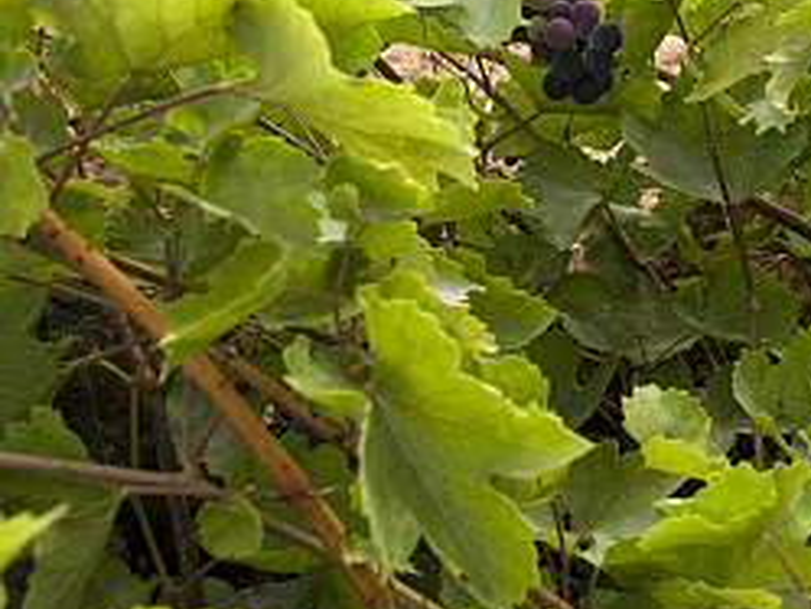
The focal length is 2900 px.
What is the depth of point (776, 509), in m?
1.214
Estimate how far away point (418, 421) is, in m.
1.101
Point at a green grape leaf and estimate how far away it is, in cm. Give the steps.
Location: (451, 454)
Endpoints: (372, 291), (509, 604)
Apparent span = sqrt((509 - 372)^2 + (604 - 291)^2) = 342 px
Real span: about 12.9 cm
Depth = focal length * real span / apparent span = 2900 * 12.9 / 342 = 109.4 cm
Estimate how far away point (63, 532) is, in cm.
114.9
